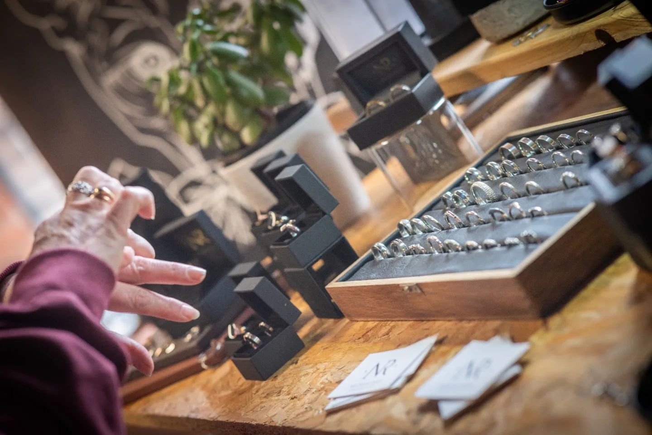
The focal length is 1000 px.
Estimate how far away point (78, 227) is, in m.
0.860
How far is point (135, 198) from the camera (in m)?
0.906
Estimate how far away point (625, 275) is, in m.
0.772
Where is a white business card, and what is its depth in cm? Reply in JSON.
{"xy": [472, 370], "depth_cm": 77.8}
